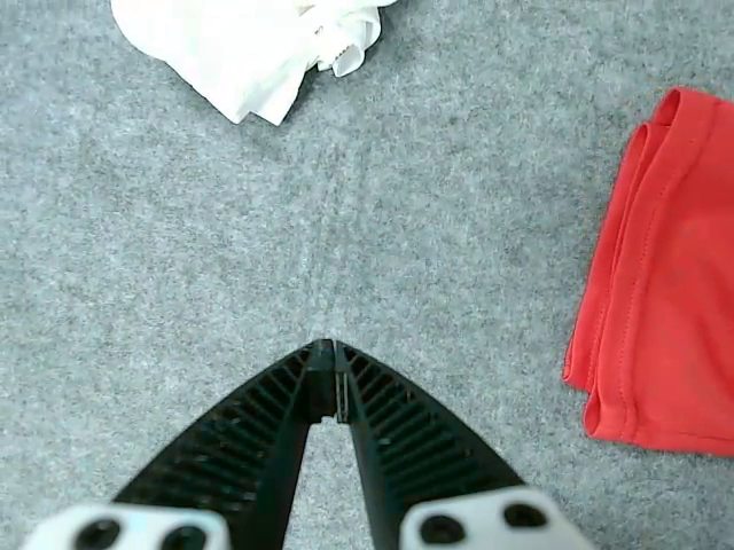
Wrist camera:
How far from the camera would you say the white shirt at column 254, row 47 is? Answer in centimeters. Use a full sentence.

Seen from the camera, the white shirt at column 254, row 47 lies at a depth of 22.9 cm.

Please report the distance between the lens and pixel column 375, row 405. Answer in centimeters. Use a full sentence.

Pixel column 375, row 405 has a depth from the camera of 10.6 cm.

Camera distance of pixel column 375, row 430? Answer in centimeters. Use a full sentence.

Relative to the camera, pixel column 375, row 430 sits at a depth of 9.8 cm.

does pixel column 301, row 408 exceed 20 cm in distance from the camera

nope

Quick one: depth of pixel column 335, row 128? Answer in centimeters. Use a full sentence.

The camera sees pixel column 335, row 128 at a depth of 25.0 cm.

Which is at less depth: pixel column 440, row 435 or pixel column 582, row 526? Use a full sentence.

Of pixel column 440, row 435 and pixel column 582, row 526, the one in front from the camera's view is pixel column 440, row 435.

